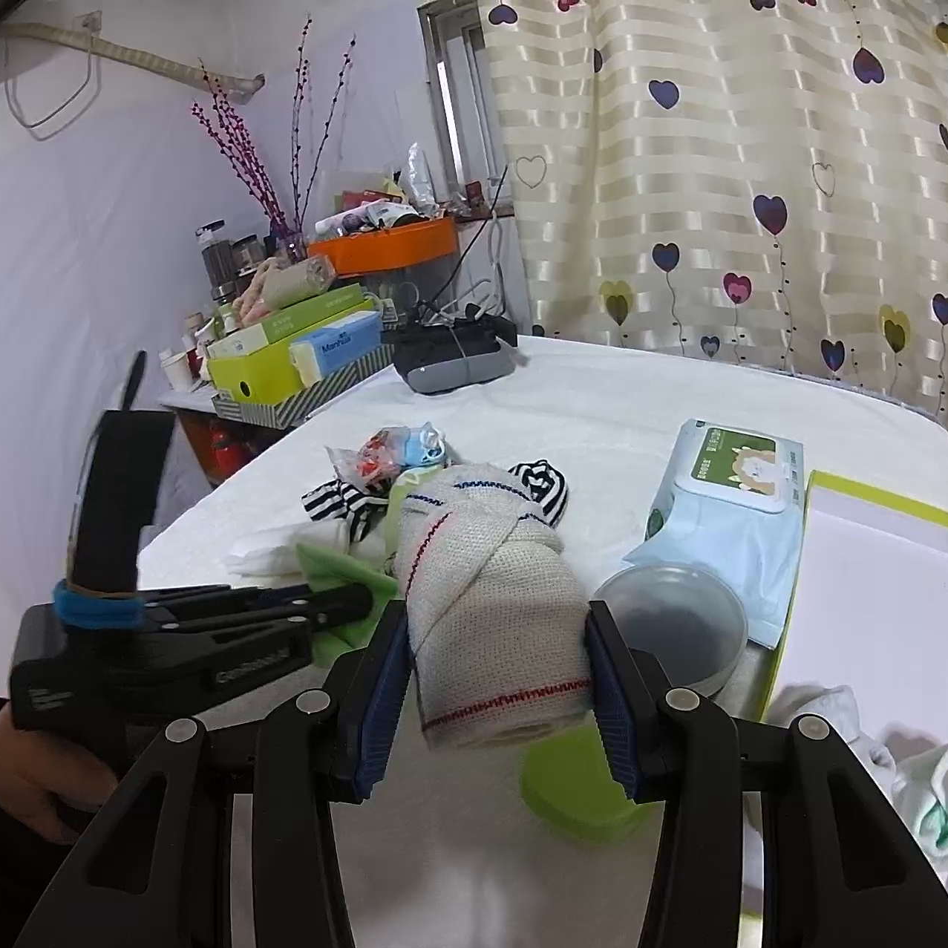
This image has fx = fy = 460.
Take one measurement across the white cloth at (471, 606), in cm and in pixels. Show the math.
Physical span ≈ 4.2 cm
Edge pixels: (408, 617), (581, 587)
Span in the image = √((581 − 408)² + (617 − 587)²) = 176 px
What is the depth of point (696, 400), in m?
0.433
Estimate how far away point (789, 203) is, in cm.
45.0
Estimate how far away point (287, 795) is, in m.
0.051
